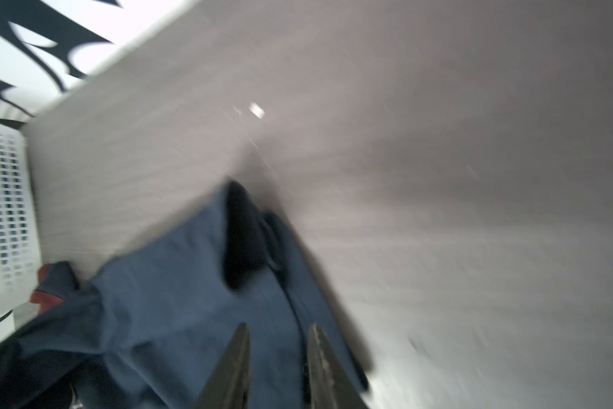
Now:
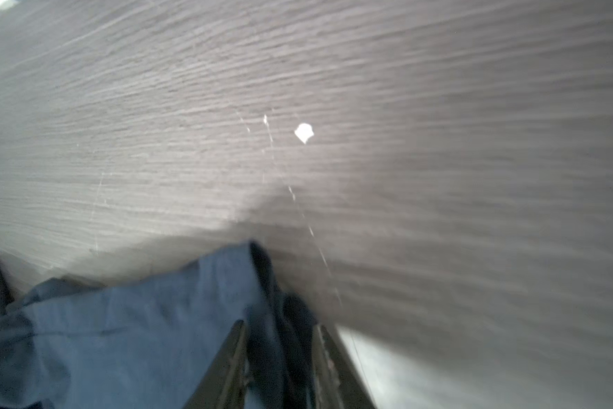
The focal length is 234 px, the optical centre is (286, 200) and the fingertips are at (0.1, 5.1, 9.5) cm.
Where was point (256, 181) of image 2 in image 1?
[238, 146]
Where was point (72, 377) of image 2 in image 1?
[133, 319]
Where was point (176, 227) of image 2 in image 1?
[195, 191]
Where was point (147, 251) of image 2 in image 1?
[179, 213]
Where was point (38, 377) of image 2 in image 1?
[109, 324]
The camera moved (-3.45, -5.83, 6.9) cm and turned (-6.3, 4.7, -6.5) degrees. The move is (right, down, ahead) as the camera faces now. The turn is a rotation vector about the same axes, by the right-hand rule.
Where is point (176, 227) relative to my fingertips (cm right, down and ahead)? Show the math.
In image 1: (195, 191)
Lens distortion: small
With the camera's turn undone = (195, 191) rotated by (6.3, -4.7, 6.5) degrees = (174, 152)
Disparity in y = 152 - 227 = -75 px
Pixels from centre = 152 - 200 = -48 px
Depth = (focal length * move down - pixels from centre * move ahead) / disparity = (234 * (-5.83) - (-48) * 6.9) / (-75) = (-1364.22 - (-331.2)) / (-75) = -1033.02 / (-75) = 13.8 cm
Right of the camera = (x - centre x) * depth / focal length = (176 - 286) * 13.8 / 234 = -6.5 cm
Down from the camera = (y - centre y) * depth / focal length = (227 - 200) * 13.8 / 234 = 1.6 cm
Offset = (right, down, depth) - fingertips = (-6.5, 1.6, 13.8) - (0.1, 5.1, 9.5) = (-6.6, -3.5, 4.3) cm
Is that point where the fingertips would close? no
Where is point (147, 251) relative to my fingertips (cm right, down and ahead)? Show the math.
In image 1: (179, 213)
Lens distortion: small
With the camera's turn undone = (179, 213) rotated by (6.3, -4.7, 6.5) degrees = (155, 173)
Disparity in y = 173 - 251 = -78 px
Pixels from centre = 173 - 200 = -27 px
Depth = (focal length * move down - pixels from centre * move ahead) / disparity = (234 * (-5.83) - (-27) * 6.9) / (-78) = (-1364.22 - (-186.3)) / (-78) = -1177.92 / (-78) = 15.1 cm
Right of the camera ≈ -9.0 cm
Down from the camera ≈ 3.0 cm
Offset = (right, down, depth) - fingertips = (-9.0, 3.0, 15.1) - (0.1, 5.1, 9.5) = (-9.1, -2.1, 5.6) cm
Is that point where the fingertips would close? no
